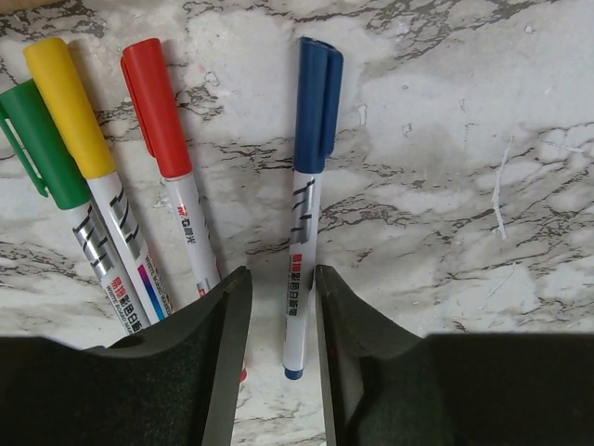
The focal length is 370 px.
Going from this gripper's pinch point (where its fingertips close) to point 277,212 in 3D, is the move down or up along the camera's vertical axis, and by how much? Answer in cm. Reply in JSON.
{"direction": "up", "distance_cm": 2.4}

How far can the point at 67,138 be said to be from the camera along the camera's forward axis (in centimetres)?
11.6

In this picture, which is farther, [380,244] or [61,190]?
[380,244]

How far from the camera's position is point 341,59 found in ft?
0.37

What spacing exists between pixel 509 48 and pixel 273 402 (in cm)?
18.4

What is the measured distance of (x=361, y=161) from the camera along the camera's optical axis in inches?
5.26

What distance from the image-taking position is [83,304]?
0.510ft

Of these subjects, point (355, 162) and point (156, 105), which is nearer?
point (156, 105)

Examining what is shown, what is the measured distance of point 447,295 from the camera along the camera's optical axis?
0.533ft

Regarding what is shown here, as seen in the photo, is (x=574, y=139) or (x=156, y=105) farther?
(x=574, y=139)

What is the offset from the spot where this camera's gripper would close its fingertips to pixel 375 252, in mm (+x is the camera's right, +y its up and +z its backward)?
(38, 8, -2)

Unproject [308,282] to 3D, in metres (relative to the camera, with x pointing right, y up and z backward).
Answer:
(0.003, -0.022, -0.147)

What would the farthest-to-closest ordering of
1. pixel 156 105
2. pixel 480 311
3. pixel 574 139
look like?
1. pixel 480 311
2. pixel 574 139
3. pixel 156 105

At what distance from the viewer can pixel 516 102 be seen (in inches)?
4.99

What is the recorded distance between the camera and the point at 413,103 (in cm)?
12.6

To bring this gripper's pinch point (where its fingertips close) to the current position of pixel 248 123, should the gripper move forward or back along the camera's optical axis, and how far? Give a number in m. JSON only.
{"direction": "back", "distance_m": 0.023}

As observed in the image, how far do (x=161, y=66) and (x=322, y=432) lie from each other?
19.3 centimetres

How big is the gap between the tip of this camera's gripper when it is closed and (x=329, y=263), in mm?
20

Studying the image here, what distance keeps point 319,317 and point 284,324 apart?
3.6cm

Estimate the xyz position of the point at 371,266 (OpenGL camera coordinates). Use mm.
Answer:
(30, -16, -154)

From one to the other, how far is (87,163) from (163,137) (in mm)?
28

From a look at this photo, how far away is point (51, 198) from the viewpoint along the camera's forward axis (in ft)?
0.44

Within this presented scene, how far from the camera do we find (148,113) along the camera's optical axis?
11.4cm

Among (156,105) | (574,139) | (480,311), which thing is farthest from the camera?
(480,311)

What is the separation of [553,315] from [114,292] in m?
0.20

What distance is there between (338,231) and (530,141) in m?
0.08

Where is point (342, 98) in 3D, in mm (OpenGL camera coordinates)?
(14, 44, -124)
